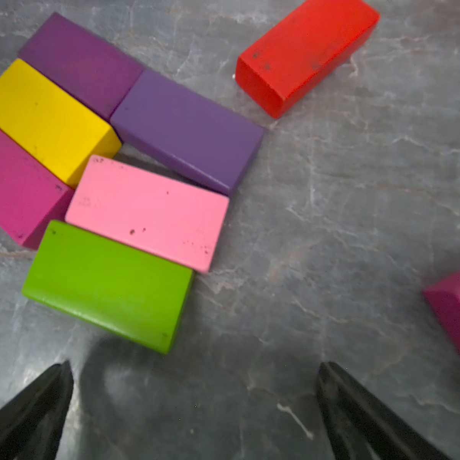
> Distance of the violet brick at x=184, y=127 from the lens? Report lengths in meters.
Roughly 0.108 meters.
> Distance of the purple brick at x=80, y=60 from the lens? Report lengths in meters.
Roughly 0.120 meters.
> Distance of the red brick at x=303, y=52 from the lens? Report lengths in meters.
Roughly 0.112 meters.
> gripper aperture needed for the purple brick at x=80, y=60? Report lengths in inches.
Around 1.2 inches, I'd say.
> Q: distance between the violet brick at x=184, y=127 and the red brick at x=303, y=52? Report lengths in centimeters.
~6.1 centimeters
